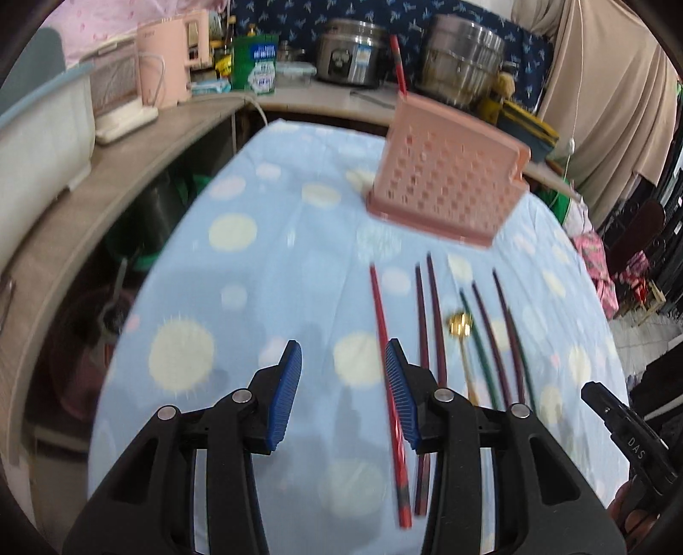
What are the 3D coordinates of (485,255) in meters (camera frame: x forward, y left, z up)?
(0.310, -0.190, 0.029)

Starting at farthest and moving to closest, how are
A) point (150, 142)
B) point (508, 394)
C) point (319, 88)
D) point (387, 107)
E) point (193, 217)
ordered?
point (319, 88), point (387, 107), point (150, 142), point (193, 217), point (508, 394)

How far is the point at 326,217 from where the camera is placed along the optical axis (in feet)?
0.955

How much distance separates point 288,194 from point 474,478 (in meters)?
0.317

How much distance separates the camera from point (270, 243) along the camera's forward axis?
256 mm

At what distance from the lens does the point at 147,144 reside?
0.295 m

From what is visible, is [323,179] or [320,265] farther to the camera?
[323,179]

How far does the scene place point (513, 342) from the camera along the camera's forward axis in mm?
232

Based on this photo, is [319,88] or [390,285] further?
[319,88]

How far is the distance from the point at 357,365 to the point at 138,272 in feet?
1.618

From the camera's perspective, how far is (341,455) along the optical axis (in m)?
0.153

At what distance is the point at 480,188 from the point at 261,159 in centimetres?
30.3

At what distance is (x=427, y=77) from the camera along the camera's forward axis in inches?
25.02

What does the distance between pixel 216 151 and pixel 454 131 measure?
2.027 feet

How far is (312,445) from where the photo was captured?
15.5 centimetres

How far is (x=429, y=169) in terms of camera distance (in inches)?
9.95

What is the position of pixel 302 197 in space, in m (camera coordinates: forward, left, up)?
(0.306, 0.049, 0.097)

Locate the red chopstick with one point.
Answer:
(386, 342)
